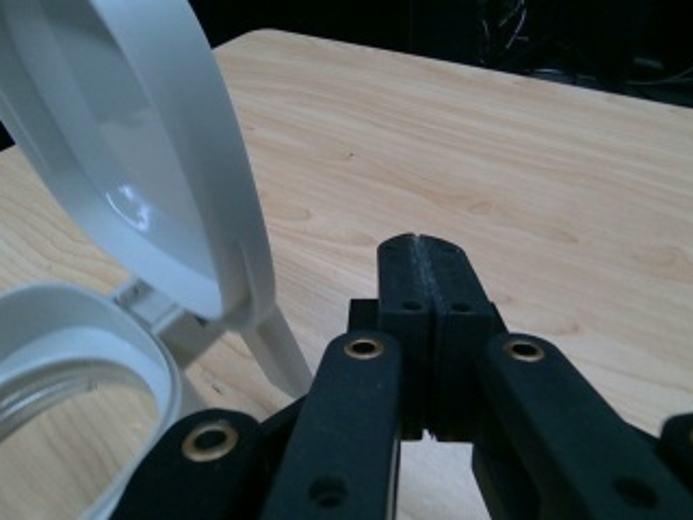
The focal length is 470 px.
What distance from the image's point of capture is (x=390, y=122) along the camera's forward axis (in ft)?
1.193

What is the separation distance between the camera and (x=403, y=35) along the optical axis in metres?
1.232

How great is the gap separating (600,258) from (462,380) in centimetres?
19.9

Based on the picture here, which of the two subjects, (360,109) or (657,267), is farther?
(360,109)

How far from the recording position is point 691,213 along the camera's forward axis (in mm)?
254

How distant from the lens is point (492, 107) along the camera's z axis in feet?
1.192

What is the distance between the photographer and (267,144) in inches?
14.30

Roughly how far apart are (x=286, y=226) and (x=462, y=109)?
0.584ft

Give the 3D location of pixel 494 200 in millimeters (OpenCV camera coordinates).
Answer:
(92, -37, 283)

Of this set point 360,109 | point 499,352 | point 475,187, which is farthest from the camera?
point 360,109

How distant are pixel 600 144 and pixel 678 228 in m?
0.090

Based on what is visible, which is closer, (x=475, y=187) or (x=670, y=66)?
(x=475, y=187)

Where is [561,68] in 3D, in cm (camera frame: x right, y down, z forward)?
(72.3, -64.3, 151.5)

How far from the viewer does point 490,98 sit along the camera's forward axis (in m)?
0.373

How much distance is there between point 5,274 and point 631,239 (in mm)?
366

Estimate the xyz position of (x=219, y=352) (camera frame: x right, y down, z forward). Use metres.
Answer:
(-0.061, 0.045, 0.230)

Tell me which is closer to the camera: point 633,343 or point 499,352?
point 499,352

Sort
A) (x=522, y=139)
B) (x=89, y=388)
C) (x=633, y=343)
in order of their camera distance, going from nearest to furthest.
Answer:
(x=633, y=343)
(x=89, y=388)
(x=522, y=139)

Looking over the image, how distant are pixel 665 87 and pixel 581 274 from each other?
67.94 inches

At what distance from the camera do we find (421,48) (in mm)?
1278

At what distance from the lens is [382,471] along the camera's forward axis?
0.050 m

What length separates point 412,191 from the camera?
300 millimetres
